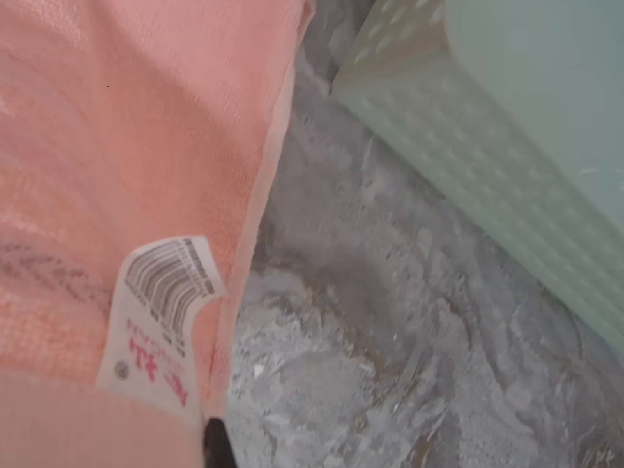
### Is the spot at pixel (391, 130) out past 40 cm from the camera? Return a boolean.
false

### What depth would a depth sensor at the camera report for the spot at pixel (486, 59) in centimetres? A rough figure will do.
29 cm

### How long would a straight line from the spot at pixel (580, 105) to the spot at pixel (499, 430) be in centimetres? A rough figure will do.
21 cm

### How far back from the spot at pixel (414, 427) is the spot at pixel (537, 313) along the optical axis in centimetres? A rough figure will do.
5 cm

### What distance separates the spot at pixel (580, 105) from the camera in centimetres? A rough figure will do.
34 cm

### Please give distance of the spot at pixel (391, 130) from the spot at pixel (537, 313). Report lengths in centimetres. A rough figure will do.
17 cm

